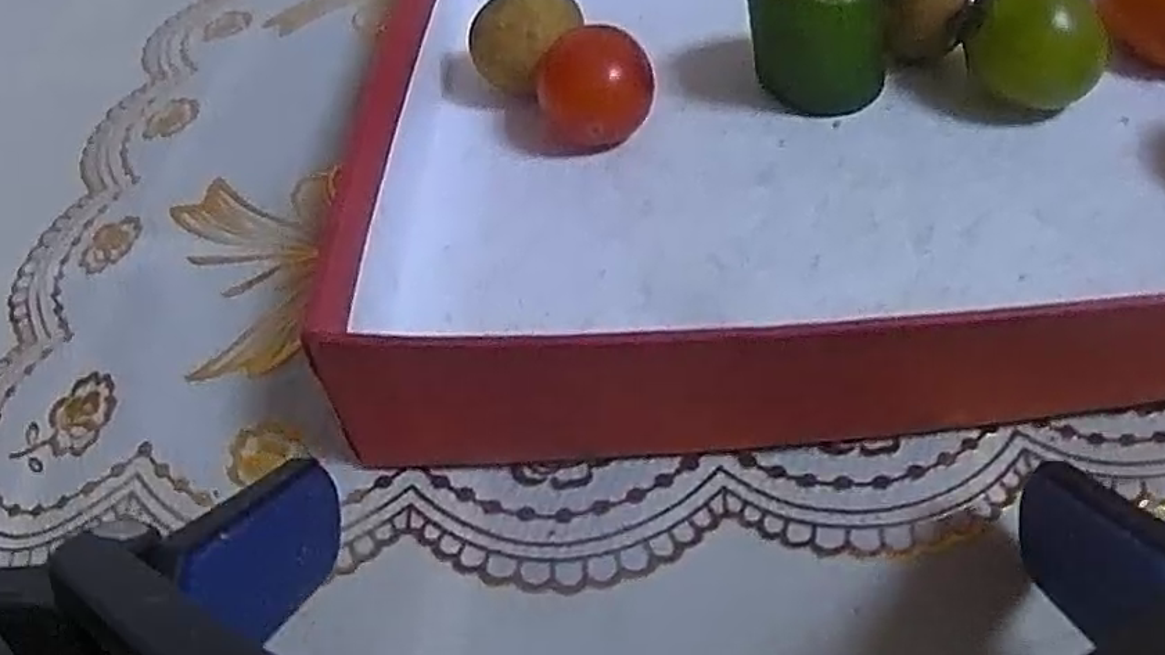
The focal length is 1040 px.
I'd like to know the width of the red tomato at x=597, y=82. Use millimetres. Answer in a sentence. The real width of the red tomato at x=597, y=82 is roughly 26 millimetres.
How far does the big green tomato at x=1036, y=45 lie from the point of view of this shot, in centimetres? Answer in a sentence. The big green tomato at x=1036, y=45 sits 22 centimetres from the camera.
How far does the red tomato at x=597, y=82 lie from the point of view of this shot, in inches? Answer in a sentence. From where the picture was taken, the red tomato at x=597, y=82 is about 9 inches away.
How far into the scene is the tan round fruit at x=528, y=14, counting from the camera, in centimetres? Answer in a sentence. The z-distance from the camera to the tan round fruit at x=528, y=14 is 24 centimetres.
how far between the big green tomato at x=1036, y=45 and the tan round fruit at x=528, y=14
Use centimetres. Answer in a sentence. The straight-line distance between the big green tomato at x=1036, y=45 and the tan round fruit at x=528, y=14 is 12 centimetres.
